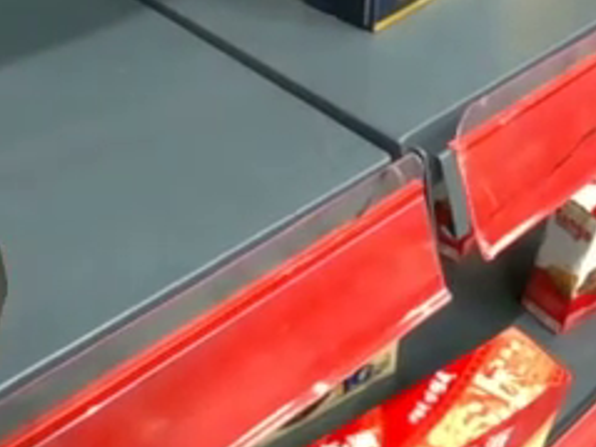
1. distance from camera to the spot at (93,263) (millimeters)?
approx. 201 mm
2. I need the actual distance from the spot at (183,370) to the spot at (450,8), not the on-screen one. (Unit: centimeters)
approx. 17.4 cm
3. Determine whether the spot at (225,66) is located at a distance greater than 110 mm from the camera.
yes
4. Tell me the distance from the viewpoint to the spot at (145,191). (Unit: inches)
approx. 8.8 in
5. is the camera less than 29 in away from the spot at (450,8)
yes
